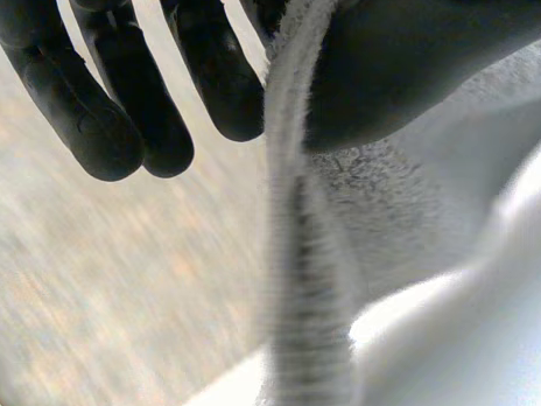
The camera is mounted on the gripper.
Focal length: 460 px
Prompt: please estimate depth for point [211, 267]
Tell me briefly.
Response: Point [211, 267] has a depth from the camera of 55.4 centimetres.

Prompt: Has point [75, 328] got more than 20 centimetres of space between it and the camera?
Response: Yes

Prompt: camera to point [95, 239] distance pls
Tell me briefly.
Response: Point [95, 239] is at a depth of 51.7 centimetres.

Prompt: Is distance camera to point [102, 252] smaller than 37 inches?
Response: Yes

